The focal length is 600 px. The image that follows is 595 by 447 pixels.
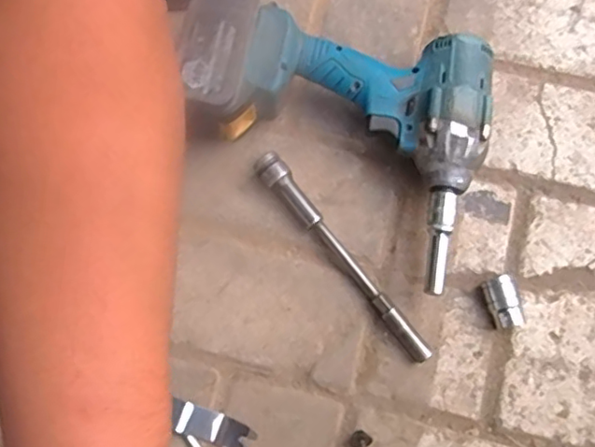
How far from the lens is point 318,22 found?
1.749 feet

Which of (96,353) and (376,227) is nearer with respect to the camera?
(96,353)

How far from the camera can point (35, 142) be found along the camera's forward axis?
0.176m

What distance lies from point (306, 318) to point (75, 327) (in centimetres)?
29.5

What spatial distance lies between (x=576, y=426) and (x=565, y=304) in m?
0.091

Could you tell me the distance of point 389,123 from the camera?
1.507 ft

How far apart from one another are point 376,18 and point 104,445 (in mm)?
442

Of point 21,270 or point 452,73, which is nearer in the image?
point 21,270

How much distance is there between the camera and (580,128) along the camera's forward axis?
1.634 ft

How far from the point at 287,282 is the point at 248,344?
5.6 cm

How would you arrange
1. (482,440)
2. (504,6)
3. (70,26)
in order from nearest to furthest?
(70,26) → (482,440) → (504,6)

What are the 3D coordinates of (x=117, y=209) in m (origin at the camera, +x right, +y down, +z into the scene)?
(-0.056, -0.004, 0.186)

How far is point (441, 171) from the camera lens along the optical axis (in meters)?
0.447

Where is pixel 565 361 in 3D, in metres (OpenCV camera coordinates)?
(0.204, 0.105, 0.455)

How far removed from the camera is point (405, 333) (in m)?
0.452

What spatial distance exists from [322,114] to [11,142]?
360 millimetres

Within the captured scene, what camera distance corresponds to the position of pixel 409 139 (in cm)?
45.8

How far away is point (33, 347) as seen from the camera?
0.619ft

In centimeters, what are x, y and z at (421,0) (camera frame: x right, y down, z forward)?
(11.1, -19.9, 53.3)

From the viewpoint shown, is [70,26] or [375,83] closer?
[70,26]

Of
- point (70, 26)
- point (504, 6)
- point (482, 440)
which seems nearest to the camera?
point (70, 26)

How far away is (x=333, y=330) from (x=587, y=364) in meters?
0.194

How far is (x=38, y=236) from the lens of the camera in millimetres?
182
